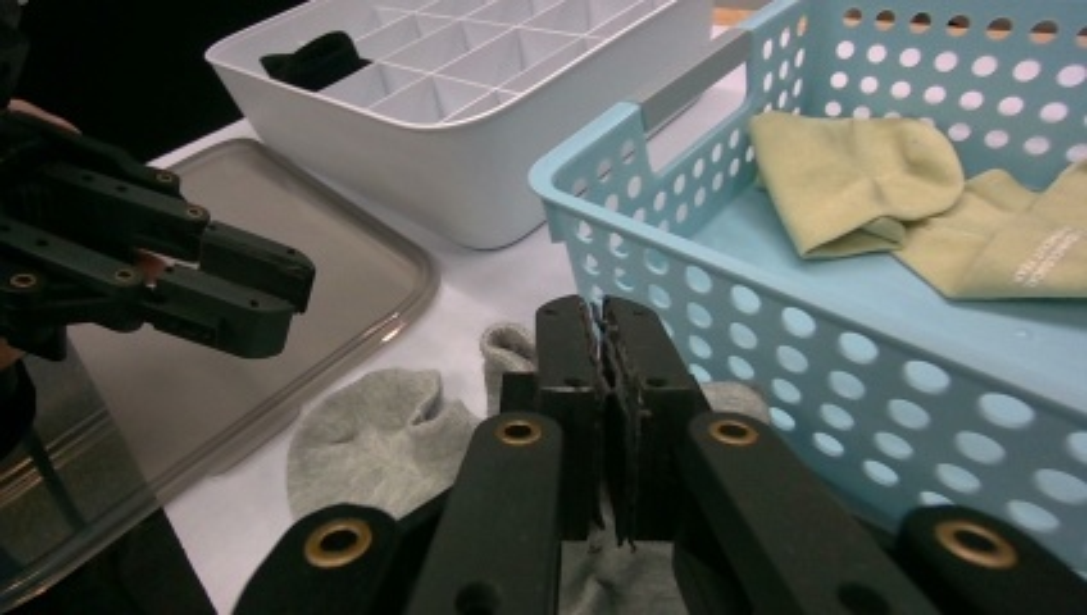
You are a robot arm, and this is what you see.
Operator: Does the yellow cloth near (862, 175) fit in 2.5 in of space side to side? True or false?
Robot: False
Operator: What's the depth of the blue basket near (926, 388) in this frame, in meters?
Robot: 0.127 m
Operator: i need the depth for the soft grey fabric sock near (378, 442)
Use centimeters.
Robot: 22.1 cm
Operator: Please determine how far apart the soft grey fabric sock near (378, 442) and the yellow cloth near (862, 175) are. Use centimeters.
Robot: 24.2 cm
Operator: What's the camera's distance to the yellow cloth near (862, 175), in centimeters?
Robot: 25.3 cm
